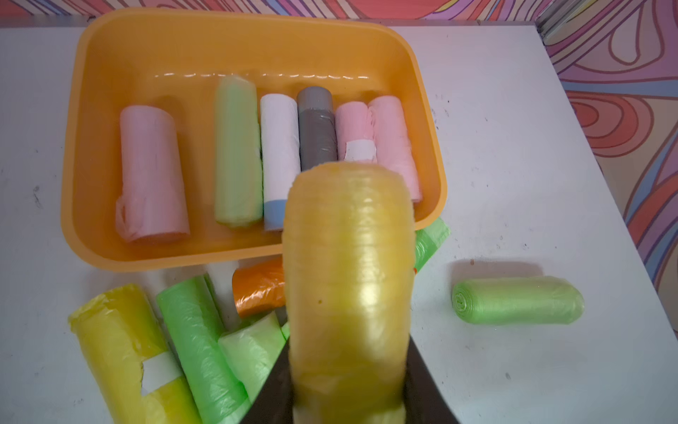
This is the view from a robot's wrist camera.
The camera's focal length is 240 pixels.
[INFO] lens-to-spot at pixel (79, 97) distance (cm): 20.8
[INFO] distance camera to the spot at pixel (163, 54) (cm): 27.3
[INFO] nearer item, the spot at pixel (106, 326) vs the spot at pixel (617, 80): spot at pixel (106, 326)
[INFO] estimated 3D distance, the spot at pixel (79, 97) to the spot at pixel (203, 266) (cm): 17.8
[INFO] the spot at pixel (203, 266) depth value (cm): 25.9
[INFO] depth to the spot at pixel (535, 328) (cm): 32.1
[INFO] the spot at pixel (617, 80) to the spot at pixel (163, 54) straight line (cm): 72.0
